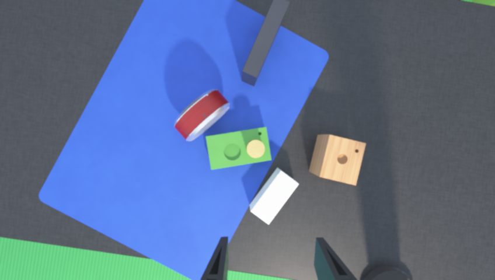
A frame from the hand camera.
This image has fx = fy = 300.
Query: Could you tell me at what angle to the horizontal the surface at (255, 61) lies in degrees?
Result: 0 deg
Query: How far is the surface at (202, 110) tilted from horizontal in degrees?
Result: 9 deg
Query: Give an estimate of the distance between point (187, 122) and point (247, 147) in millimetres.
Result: 93mm
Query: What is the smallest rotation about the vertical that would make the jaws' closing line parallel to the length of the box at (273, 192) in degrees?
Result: 54 deg
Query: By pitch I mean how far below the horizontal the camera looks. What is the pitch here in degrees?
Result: 88 deg
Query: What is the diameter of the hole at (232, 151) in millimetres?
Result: 26mm
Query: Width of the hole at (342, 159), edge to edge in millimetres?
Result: 15mm
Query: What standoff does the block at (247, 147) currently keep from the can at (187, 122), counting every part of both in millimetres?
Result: 9mm
